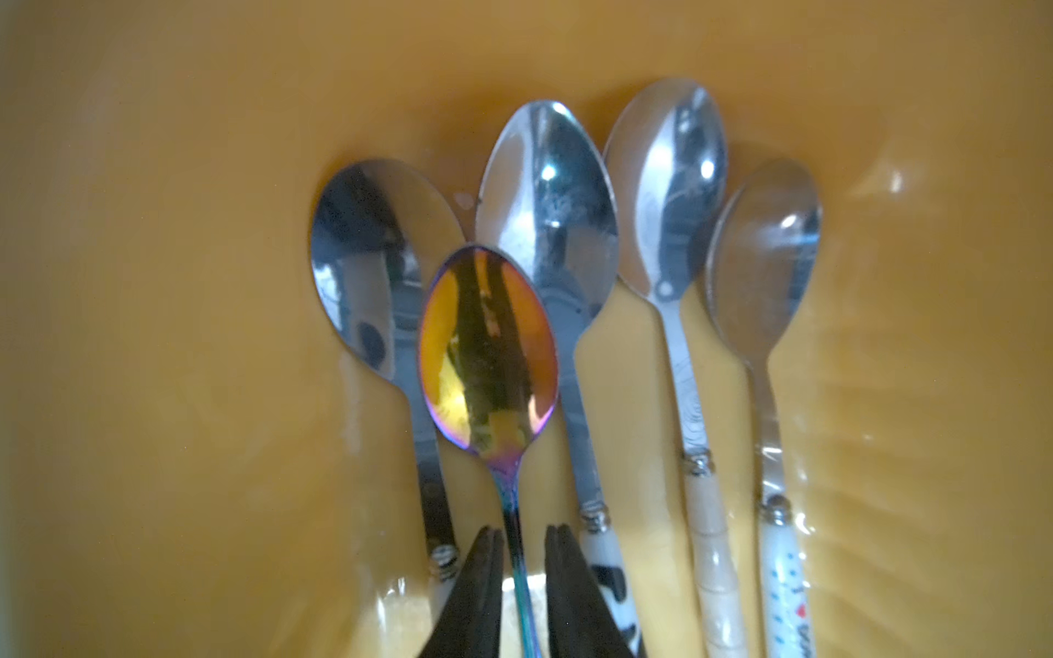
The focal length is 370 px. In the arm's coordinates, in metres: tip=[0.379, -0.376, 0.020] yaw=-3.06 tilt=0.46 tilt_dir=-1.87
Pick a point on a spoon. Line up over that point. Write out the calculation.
Spoon: at (486, 346)
Going straight down, the gripper lands at: (521, 535)
Error right in the picture ≈ -0.010 m
Error up in the picture ≈ 0.049 m
Picture right, in the arm's axes = (cos(yaw), sin(yaw)) = (cos(-3.06), sin(-3.06)) = (-0.997, -0.082)
Picture up, in the arm's axes = (-sin(yaw), cos(yaw)) = (0.082, -0.997)
Move = error right × picture right + error up × picture up = -0.010 × (-0.997, -0.082) + 0.049 × (0.082, -0.997) = (0.014, -0.048) m
New position = tip + move = (0.379, -0.376) + (0.014, -0.048) = (0.393, -0.424) m
Distance to move = √(0.014² + (-0.048)²) = 0.050 m
Lined up to begin with (within 0.02 m)? 0.050 ≥ 0.02, so no
